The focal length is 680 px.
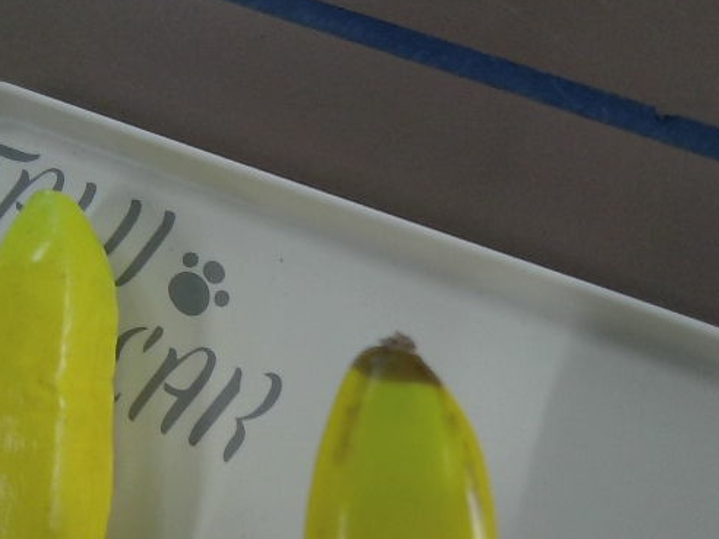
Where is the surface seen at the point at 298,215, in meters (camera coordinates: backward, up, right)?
(-0.209, 0.017, -0.019)

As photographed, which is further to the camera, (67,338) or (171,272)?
(171,272)

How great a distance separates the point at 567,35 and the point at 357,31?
66 millimetres

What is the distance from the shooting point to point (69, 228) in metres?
0.192

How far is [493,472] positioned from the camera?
0.192m

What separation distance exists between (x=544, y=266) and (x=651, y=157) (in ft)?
0.151

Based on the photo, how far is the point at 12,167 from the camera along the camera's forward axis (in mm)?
221

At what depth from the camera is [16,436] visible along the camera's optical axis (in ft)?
0.580

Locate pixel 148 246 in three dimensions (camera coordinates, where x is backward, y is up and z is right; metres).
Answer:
(-0.213, 0.007, -0.067)

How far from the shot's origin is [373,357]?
0.132m

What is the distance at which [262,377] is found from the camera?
7.98 inches

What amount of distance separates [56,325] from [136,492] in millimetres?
57

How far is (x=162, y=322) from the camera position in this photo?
20.9 centimetres

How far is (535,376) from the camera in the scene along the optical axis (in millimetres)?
195

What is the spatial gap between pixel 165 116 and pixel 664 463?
7.24 inches

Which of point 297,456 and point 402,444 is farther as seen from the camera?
point 297,456

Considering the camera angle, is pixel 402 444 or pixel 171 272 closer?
pixel 402 444

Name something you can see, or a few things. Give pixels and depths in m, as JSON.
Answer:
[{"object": "held banana", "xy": [401, 507], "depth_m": 0.116}]
